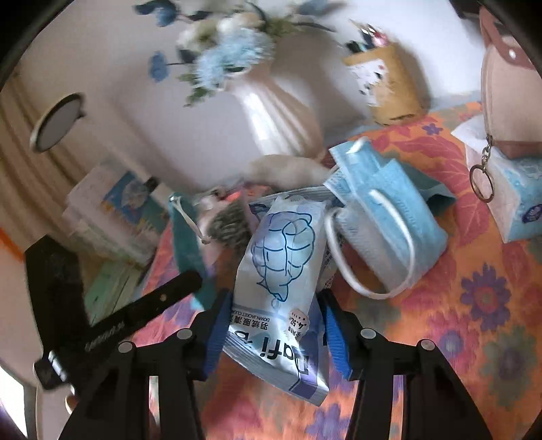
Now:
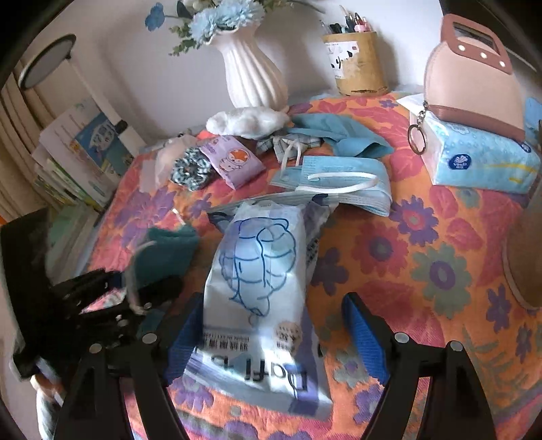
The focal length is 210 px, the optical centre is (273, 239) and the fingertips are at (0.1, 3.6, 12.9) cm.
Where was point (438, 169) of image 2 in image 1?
[511, 227]
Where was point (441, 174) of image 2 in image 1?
[515, 231]
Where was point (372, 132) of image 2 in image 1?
[427, 175]
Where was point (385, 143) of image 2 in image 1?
[446, 190]
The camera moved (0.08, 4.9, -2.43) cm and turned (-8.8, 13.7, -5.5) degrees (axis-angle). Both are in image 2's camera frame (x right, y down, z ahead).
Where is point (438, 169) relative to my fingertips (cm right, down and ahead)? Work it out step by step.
Match in image 1: (511, 227)
Lens distortion: too large to triangulate
Estimated depth ≈ 12.3 cm
Right of the camera ≈ 13.2 cm
Down from the camera ≈ -5.7 cm
From the fingertips = (right, down, depth) − fingertips = (13.2, -5.7, 12.3) − (0.1, 3.6, 12.9) = (13.1, -9.3, -0.6) cm
Would closing now pinch that exact spot? no
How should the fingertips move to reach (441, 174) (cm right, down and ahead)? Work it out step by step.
Match in image 1: (515, 231)
Lens distortion: too large to triangulate
Estimated depth ≈ 12.3 cm
Right of the camera ≈ 13.6 cm
Down from the camera ≈ -5.3 cm
From the fingertips = (right, down, depth) − fingertips = (13.6, -5.3, 12.3) − (0.1, 3.6, 12.9) = (13.5, -8.9, -0.6) cm
Would closing now pinch that exact spot? no
